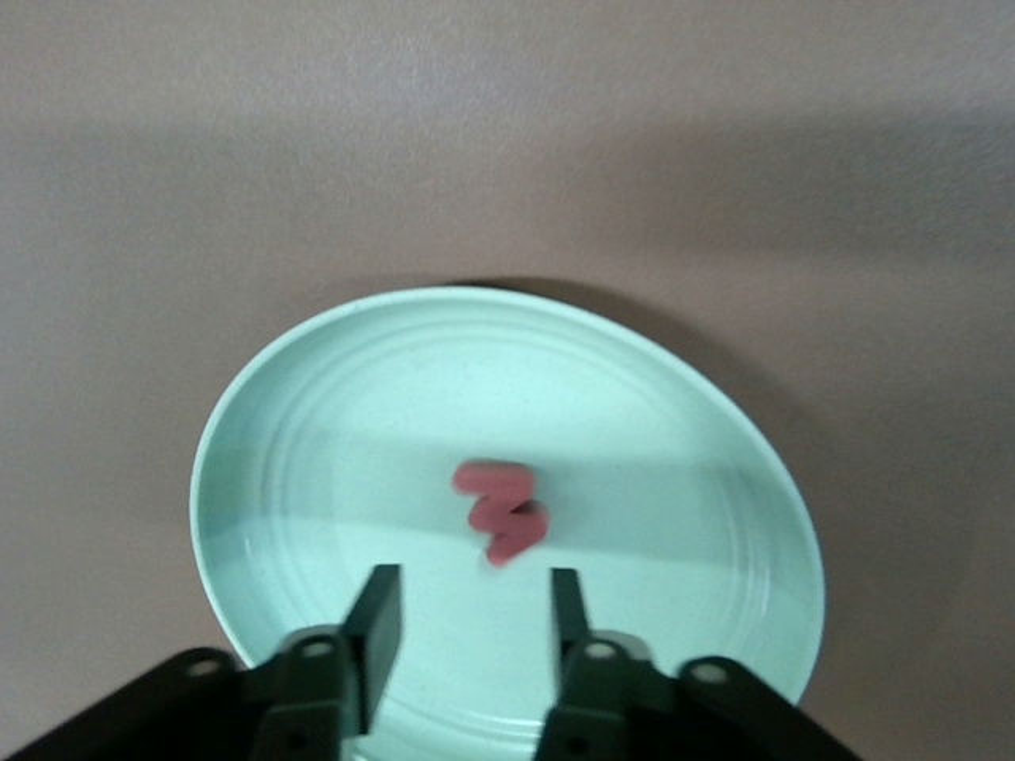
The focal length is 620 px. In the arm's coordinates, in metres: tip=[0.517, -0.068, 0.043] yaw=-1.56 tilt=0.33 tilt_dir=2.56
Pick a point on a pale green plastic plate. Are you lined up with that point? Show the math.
Pale green plastic plate: at (337, 439)
Where the gripper would land: (501, 541)
Offset right in the image ≈ -0.057 m
Offset up in the image ≈ 0.029 m
Image right, in the arm's axes = (cos(yaw), sin(yaw)) = (cos(-1.56), sin(-1.56)) = (0.011, -1.000)
Image up, in the arm's axes = (-sin(yaw), cos(yaw)) = (1.000, 0.011)
Move = offset right × image right + offset up × image up = -0.057 × (0.011, -1.000) + 0.029 × (1.000, 0.011) = (0.028, 0.057) m
New position = tip + move = (0.517, -0.068) + (0.028, 0.057) = (0.545, -0.011) m
Distance to move = √(0.028² + 0.057²) = 0.064 m
Lined up (within 0.02 m)? 0.064 ≥ 0.02, so no
